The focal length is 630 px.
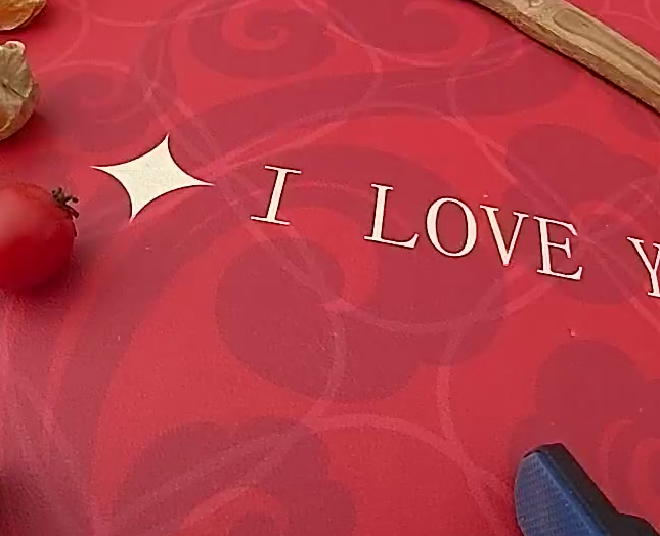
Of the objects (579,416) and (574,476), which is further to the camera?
(579,416)

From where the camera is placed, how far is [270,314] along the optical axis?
13.4cm

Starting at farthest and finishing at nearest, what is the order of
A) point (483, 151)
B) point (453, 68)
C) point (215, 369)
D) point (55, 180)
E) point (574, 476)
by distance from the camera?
point (453, 68)
point (483, 151)
point (55, 180)
point (215, 369)
point (574, 476)

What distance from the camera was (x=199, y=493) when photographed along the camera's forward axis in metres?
0.11

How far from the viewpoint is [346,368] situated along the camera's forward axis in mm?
128

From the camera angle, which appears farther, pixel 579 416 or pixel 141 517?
pixel 579 416

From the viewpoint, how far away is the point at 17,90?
5.62 inches

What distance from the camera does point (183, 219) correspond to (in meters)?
0.15

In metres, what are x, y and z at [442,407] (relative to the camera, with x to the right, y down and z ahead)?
(0.023, 0.028, 0.126)

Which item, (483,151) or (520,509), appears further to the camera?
(483,151)

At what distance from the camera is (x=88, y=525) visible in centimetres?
10.3

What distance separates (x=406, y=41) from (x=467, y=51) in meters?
0.02

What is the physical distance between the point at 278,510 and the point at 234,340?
0.122 feet

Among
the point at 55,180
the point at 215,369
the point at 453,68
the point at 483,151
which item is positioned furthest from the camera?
the point at 453,68

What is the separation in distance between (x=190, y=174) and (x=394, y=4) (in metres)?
0.11

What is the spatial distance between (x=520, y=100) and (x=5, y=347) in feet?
0.53

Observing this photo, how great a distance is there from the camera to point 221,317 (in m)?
0.13

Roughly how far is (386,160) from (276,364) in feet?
0.22

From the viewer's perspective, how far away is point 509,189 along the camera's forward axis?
163 millimetres

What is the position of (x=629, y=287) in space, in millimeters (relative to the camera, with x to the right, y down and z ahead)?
(77, 5, 149)

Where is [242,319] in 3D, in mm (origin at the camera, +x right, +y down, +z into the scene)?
(-18, 11, 132)

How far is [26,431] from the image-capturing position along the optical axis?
0.11 m

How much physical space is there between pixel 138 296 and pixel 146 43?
0.10 m
